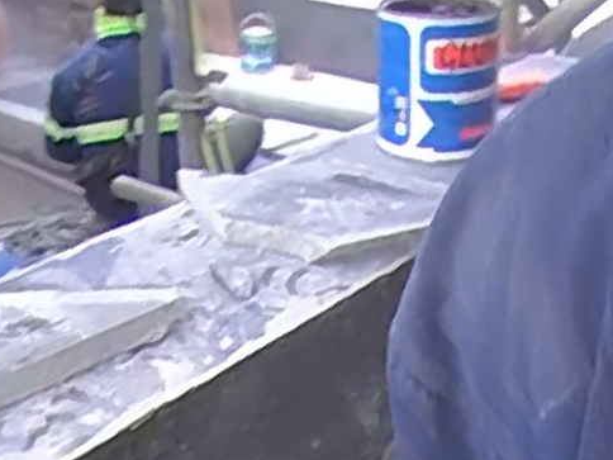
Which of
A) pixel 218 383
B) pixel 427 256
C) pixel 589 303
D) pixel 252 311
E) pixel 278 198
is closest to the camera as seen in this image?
pixel 589 303

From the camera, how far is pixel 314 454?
2.223 ft

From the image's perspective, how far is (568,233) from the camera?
24.1 cm

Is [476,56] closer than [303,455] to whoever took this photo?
No

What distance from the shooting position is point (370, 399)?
71.1 cm

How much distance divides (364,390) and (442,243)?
440 mm

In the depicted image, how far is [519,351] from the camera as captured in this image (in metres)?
0.255

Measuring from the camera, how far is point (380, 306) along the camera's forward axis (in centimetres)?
68.9

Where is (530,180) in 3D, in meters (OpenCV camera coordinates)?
(0.058, -0.013, 0.256)

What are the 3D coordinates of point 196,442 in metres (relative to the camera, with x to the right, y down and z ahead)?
(-0.063, 0.122, 0.571)

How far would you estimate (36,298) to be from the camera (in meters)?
0.614

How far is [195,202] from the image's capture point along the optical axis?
781 mm

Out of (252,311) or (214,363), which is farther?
(252,311)

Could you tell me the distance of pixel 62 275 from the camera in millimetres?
668

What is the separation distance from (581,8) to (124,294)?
1.232 m

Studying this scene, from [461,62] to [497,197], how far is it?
56.4 cm

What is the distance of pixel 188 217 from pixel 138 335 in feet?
0.623

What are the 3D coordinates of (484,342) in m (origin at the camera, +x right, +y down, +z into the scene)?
(0.048, 0.030, 0.266)

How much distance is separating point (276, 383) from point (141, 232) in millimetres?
193

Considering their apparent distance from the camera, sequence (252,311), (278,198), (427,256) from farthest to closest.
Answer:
(278,198) > (252,311) > (427,256)

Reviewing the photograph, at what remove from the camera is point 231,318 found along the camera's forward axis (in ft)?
2.071

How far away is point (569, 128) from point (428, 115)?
57.2 centimetres
